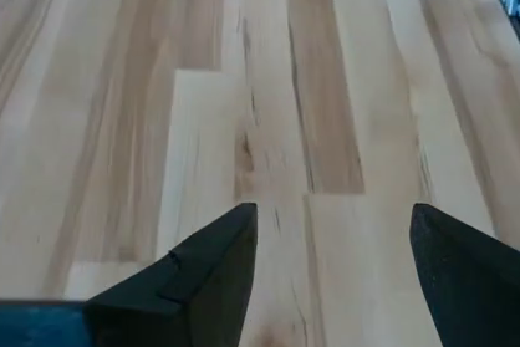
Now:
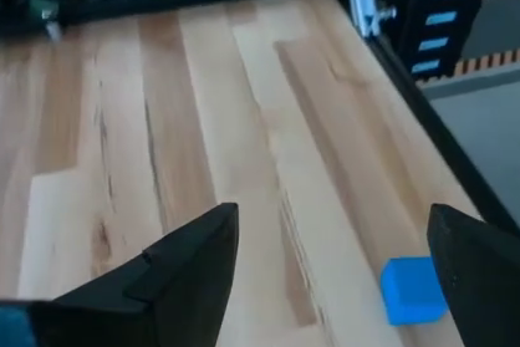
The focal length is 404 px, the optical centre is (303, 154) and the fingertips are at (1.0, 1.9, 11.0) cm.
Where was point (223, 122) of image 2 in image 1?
[366, 64]
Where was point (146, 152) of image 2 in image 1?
[289, 74]
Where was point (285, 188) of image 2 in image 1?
[424, 149]
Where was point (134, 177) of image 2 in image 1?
[277, 96]
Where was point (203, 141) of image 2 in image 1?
[345, 78]
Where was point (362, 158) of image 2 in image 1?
[500, 140]
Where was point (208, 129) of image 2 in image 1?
[351, 68]
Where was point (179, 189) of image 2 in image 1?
[321, 121]
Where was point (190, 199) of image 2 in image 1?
[332, 134]
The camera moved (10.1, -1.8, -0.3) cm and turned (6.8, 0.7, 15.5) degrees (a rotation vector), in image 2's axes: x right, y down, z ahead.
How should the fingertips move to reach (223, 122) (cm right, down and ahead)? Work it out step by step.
Match in image 1: (366, 64)
Lens distortion: small
Without the rotation = (366, 64) rotated by (-6.8, -0.7, -15.5) degrees = (340, 100)
Shift in x = 340 - 223 = 117 px
Pixels from centre = 340 - 303 = 37 px
Depth = (focal length × move right - pixels from centre × move ahead) / shift = (404 × 10.1 - 37 × (-0.3)) / 117 = (4080.4 - (-11.1)) / 117 = 4091.5 / 117 = 35.0 cm
Right of the camera = (x - centre x) × depth / focal length = (223 - 303) × 35.0 / 404 = -6.9 cm
Down from the camera = (y - centre y) × depth / focal length = (122 - 154) × 35.0 / 404 = -2.8 cm
From the fingertips = (right, down, depth) - fingertips = (-6.9, -2.8, 35.0) - (1.0, 1.9, 11.0) = (-7.9, -4.7, 24.0) cm
Between the fingers? no
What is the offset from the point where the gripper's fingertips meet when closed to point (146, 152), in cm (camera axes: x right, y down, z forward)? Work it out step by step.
Match in image 1: (289, 74)
Lens distortion: small
Without the rotation = (289, 74) rotated by (-6.8, -0.7, -15.5) degrees = (270, 129)
Shift in x = 270 - 146 = 124 px
Pixels from centre = 270 - 303 = -33 px
Depth = (focal length × move right - pixels from centre × move ahead) / shift = (404 × 10.1 - (-33) × (-0.3)) / 124 = (4080.4 - 9.9) / 124 = 4070.5 / 124 = 32.8 cm
Right of the camera = (x - centre x) × depth / focal length = (146 - 303) × 32.8 / 404 = -12.7 cm
Down from the camera = (y - centre y) × depth / focal length = (152 - 154) × 32.8 / 404 = -0.2 cm
From the fingertips = (right, down, depth) - fingertips = (-12.7, -0.2, 32.8) - (1.0, 1.9, 11.0) = (-13.7, -2.1, 21.8) cm
Between the fingers? no
